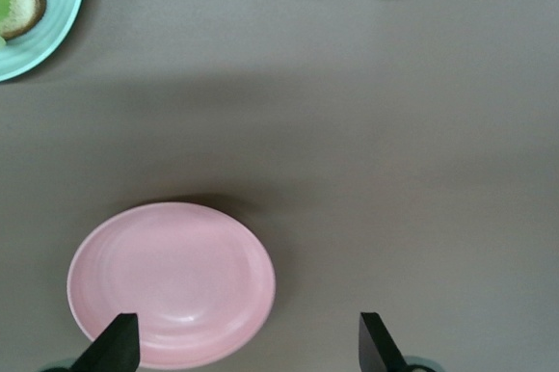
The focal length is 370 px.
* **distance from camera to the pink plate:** 0.383 meters
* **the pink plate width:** 0.196 meters
